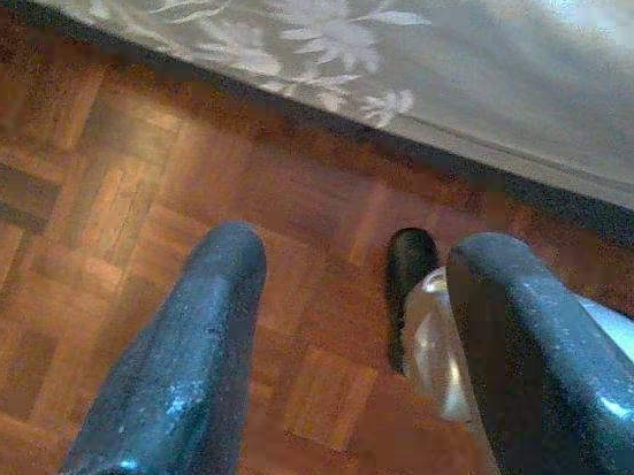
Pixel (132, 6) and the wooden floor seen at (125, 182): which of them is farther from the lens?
The wooden floor seen at (125, 182)

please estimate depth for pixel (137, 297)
67.2 cm

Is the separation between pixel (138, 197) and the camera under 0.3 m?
No

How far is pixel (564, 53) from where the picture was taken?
24.8 cm

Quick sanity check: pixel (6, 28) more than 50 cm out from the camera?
Yes

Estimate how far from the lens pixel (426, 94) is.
34.2 cm

